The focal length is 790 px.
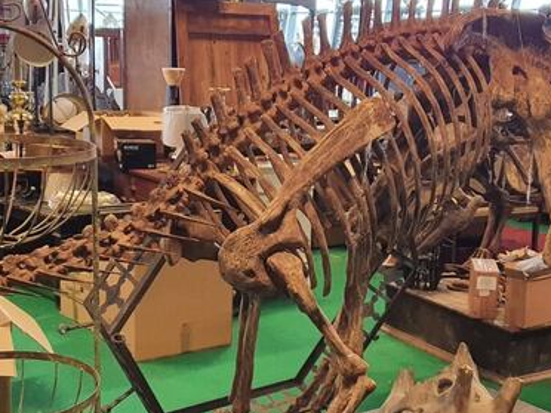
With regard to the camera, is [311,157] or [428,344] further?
[428,344]

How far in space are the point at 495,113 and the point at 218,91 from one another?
47.0 inches

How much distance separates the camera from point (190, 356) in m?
4.61

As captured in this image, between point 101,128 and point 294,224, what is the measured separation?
3694 millimetres

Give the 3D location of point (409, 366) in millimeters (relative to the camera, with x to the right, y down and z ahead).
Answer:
(761, 909, 4554)

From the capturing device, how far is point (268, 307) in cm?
542

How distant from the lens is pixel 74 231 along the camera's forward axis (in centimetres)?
554

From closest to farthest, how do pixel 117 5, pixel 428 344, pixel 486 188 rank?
pixel 486 188 < pixel 428 344 < pixel 117 5

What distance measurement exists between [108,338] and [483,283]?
7.78ft

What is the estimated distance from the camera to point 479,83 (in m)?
3.12

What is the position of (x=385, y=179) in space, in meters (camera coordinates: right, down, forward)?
(0.38, -0.09, 2.76)

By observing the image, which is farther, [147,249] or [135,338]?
[135,338]

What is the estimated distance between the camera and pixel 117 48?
11.9 meters

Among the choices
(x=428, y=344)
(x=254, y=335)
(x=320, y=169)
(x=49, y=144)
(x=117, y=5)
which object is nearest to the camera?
(x=49, y=144)

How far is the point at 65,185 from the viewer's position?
5.16m

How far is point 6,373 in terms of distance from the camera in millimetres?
3354

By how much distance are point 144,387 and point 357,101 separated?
131cm

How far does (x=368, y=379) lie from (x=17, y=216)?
3851mm

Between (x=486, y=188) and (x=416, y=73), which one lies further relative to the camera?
(x=486, y=188)

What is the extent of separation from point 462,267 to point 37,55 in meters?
3.00

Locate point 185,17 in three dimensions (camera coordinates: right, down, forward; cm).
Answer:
(-76, -160, 666)

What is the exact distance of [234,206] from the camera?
2.59 metres

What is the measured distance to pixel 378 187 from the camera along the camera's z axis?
109 inches
